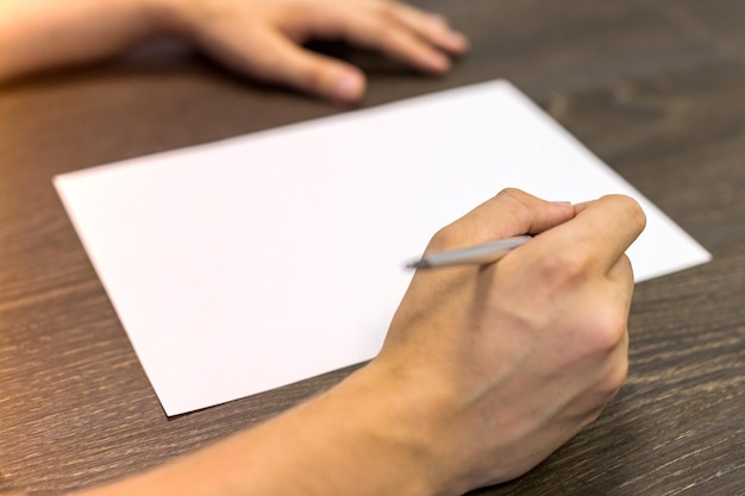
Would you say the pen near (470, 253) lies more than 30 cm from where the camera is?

Yes.

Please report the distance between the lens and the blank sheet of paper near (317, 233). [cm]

Along the camera's viewing axis, the blank sheet of paper near (317, 233) is 77.2 cm out.

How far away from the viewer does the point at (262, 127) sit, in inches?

The point at (262, 127) is at a depth of 35.1 in.

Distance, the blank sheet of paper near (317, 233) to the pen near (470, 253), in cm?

distance from the blank sheet of paper near (317, 233) to the pen near (470, 253) is roughly 20.0 cm

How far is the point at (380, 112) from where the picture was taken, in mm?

Along the camera's viewing axis, the point at (380, 112) is 912 mm out.

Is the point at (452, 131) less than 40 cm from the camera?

No.

